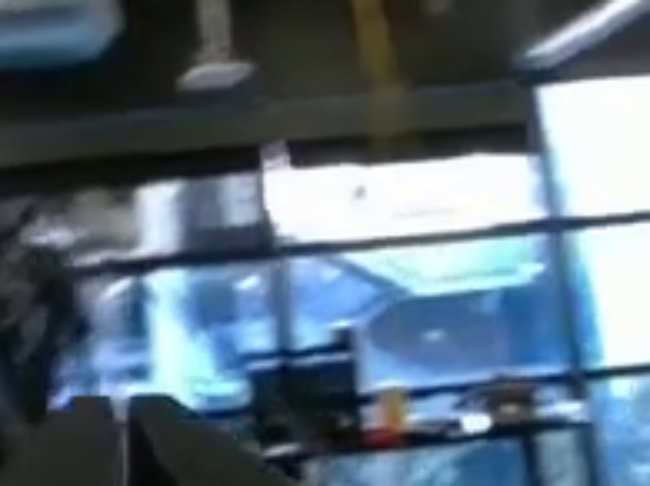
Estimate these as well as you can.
| the spot at pixel <138, 244> depth | 4.57 meters. |
| the spot at pixel <295, 417> camera depth | 4.32 meters. |
| the spot at pixel <588, 111> depth estimate | 5.26 meters. |
| camera-to-spot at pixel <301, 104> distance | 4.84 meters. |
| the spot at pixel <501, 68> depth estimate | 5.15 meters. |
